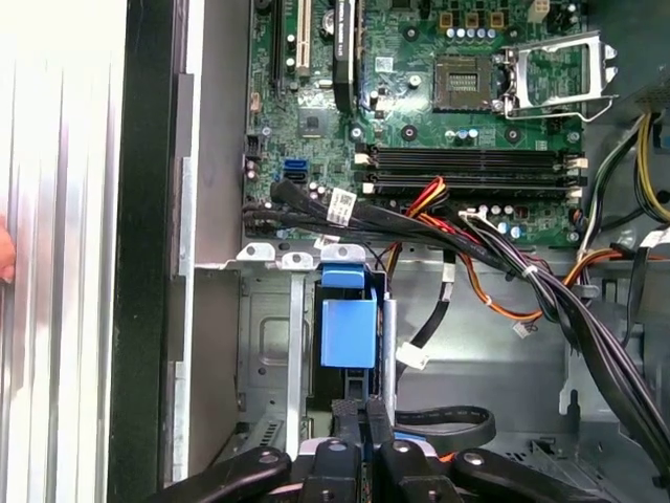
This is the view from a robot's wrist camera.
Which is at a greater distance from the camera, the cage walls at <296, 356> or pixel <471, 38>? pixel <471, 38>
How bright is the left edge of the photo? Very bright, nearly washed out
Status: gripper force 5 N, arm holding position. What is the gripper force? The gripper force is 5 N.
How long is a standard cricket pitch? A standard cricket pitch is 22 yards long, or about 20 metres.
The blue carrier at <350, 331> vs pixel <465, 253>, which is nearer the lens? blue carrier at <350, 331>
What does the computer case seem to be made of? Metal
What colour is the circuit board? Green
